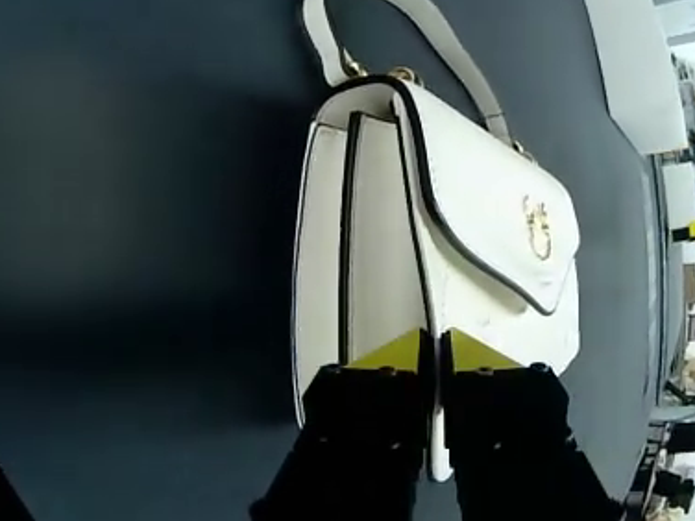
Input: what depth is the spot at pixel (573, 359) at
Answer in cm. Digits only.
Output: 38.5
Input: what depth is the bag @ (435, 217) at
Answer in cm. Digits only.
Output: 11.8
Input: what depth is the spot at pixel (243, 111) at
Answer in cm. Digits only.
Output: 15.6
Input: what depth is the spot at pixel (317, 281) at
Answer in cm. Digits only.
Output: 15.2
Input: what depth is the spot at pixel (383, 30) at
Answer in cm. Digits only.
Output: 20.6
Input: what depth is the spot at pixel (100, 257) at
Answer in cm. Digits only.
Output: 12.1
